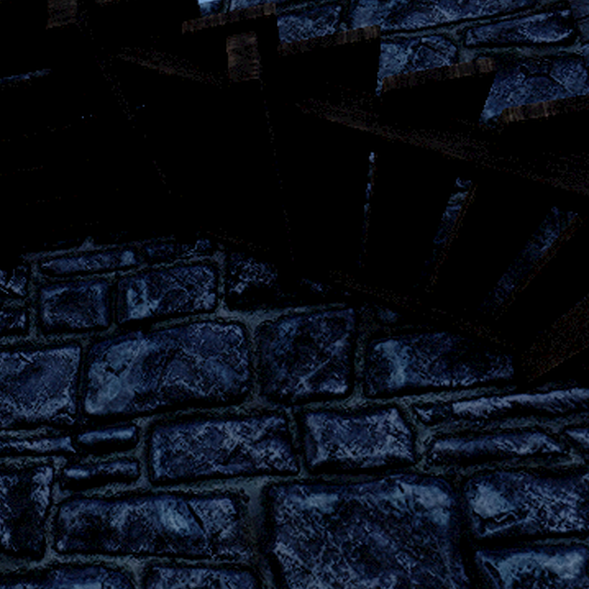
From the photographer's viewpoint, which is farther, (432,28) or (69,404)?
(432,28)

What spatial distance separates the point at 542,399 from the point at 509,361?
0.89 ft

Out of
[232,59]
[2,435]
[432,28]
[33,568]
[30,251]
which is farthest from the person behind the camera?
[432,28]

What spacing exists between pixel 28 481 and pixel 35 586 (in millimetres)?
652

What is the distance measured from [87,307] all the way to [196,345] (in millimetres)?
842

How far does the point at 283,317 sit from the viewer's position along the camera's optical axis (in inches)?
134

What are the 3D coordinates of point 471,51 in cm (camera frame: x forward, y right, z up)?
(401, 116, 158)

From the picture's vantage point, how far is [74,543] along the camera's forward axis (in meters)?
2.94

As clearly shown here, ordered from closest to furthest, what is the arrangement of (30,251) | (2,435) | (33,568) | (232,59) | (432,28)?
1. (232,59)
2. (33,568)
3. (2,435)
4. (30,251)
5. (432,28)

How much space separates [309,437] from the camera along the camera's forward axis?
3.10m

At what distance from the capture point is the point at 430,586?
2.75 metres

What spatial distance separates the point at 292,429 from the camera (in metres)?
3.12

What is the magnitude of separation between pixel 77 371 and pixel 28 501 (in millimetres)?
898

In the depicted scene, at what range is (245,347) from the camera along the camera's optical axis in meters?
3.34

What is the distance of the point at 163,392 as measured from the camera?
3.27m

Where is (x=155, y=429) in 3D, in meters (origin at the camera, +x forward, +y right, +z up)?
(3.18, -0.89, -0.86)

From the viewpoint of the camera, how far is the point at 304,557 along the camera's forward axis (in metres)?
2.84

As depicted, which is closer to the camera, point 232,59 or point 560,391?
point 232,59

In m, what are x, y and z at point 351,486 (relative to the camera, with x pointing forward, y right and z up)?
(2.97, 0.33, -1.12)

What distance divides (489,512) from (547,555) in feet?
1.12

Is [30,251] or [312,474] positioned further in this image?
[30,251]

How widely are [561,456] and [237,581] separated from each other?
1945 millimetres

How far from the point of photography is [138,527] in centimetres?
295
